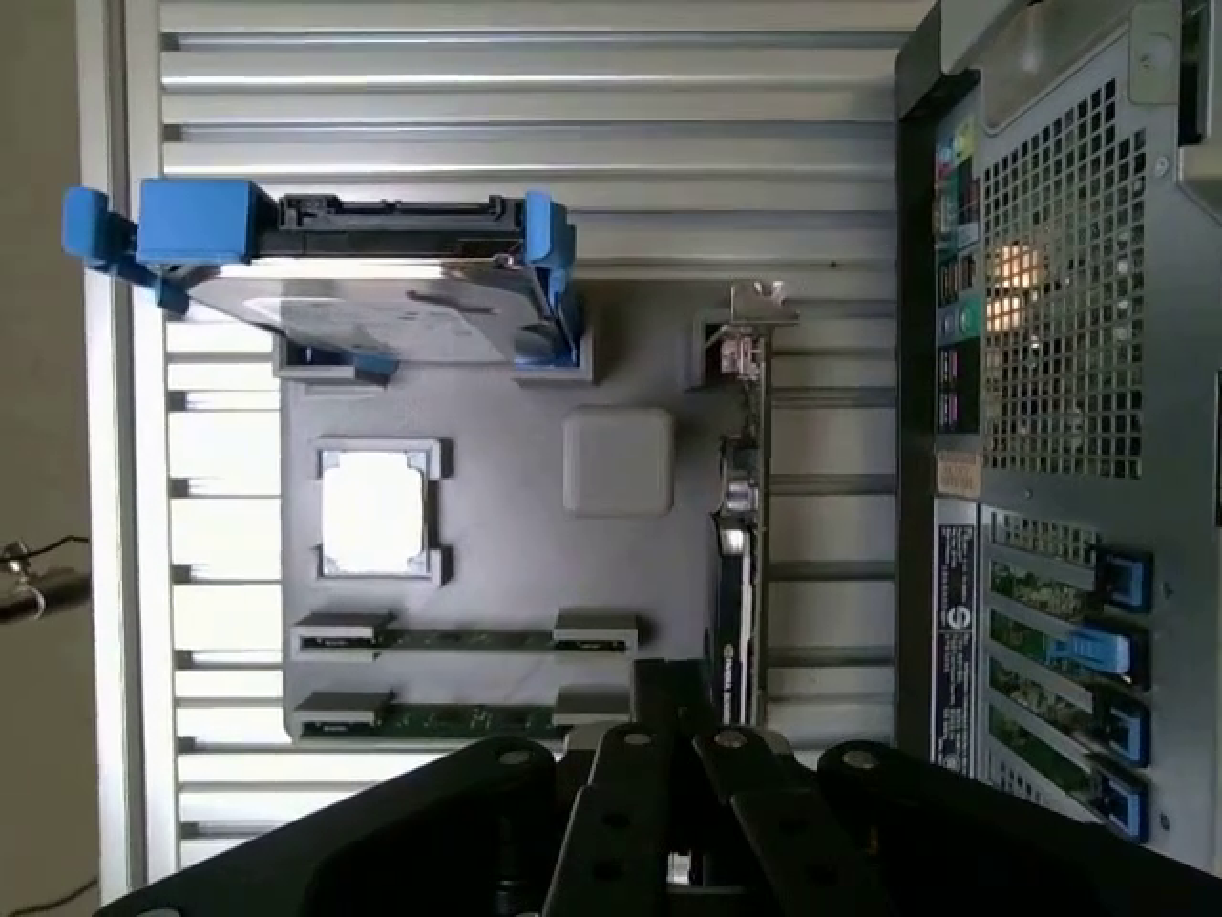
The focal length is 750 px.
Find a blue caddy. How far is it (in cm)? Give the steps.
Location: (193, 218)
Opposite edges: (97, 270), (572, 289)
Size in pixels = √((572 − 97)² + (289 − 270)²) = 475 px
Actual size ≈ 11.9 cm
Distance from the camera = focal length × actual size / size in pixels = 750 × 11.9 / 475 = 18.8 cm
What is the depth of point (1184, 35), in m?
0.181
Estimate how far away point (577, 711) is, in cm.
31.9
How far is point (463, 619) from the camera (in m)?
0.335
